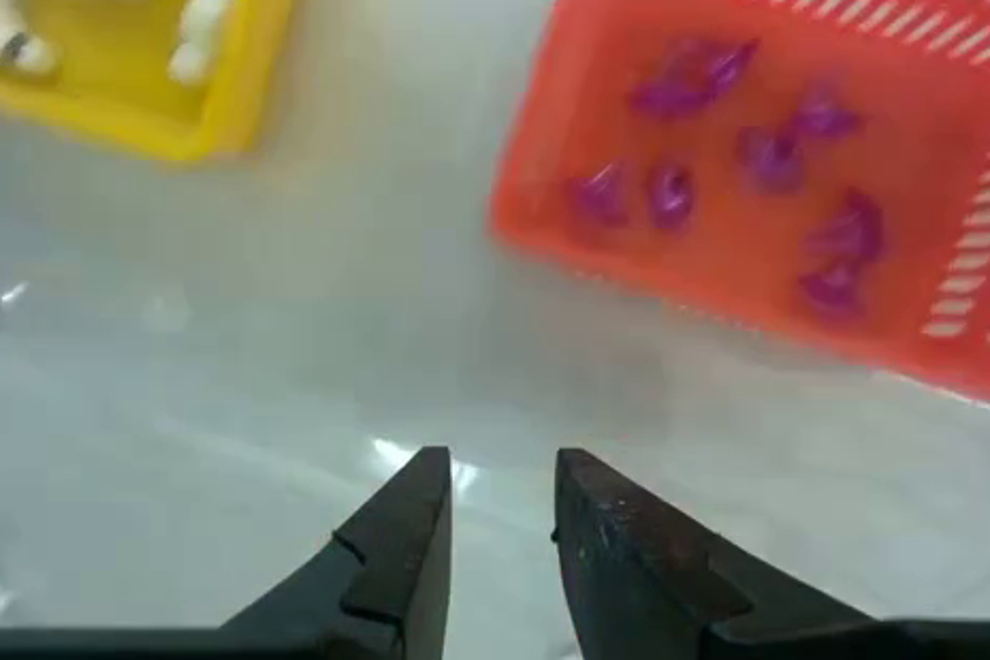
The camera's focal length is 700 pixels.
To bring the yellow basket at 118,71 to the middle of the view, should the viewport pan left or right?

Left

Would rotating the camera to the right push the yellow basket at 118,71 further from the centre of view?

Yes

